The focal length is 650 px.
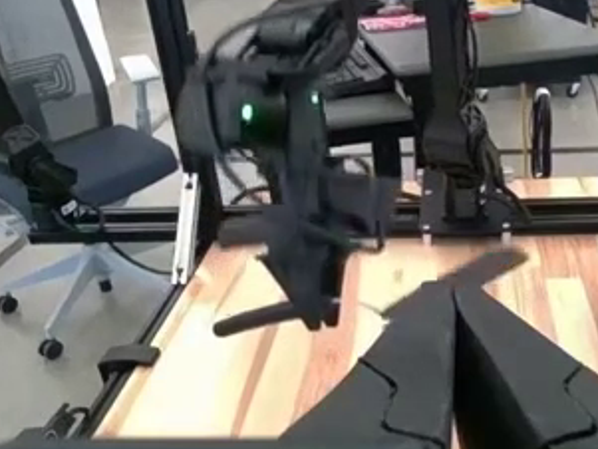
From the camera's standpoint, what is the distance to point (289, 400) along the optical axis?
0.65 meters

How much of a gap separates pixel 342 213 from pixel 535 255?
375 mm

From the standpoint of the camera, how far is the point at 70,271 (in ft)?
8.13

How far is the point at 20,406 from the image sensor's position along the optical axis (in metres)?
1.99

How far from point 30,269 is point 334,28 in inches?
96.46

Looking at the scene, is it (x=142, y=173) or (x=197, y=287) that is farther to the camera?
(x=142, y=173)

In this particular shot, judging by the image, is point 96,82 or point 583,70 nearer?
point 583,70

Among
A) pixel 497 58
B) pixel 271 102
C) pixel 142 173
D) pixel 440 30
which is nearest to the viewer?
pixel 271 102

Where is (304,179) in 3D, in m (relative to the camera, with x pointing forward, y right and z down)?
(0.532, 0.007, -0.037)

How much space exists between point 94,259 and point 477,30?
1.64 metres

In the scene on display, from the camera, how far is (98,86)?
241.5 centimetres

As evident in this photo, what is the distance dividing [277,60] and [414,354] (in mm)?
467

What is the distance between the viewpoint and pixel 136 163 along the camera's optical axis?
211.7 centimetres

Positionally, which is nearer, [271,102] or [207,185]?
[271,102]

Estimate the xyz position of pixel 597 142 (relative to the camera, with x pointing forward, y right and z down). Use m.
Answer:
(3.149, 1.539, -0.424)

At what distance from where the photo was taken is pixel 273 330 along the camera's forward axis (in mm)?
750

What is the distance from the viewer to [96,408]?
0.68 meters

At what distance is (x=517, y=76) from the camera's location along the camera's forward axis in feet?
3.84

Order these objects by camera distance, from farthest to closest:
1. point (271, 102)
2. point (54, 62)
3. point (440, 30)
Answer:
1. point (54, 62)
2. point (440, 30)
3. point (271, 102)

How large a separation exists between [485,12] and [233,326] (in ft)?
3.70

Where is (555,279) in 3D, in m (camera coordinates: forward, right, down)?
(0.757, 0.313, 0.067)

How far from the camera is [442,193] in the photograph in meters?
0.91
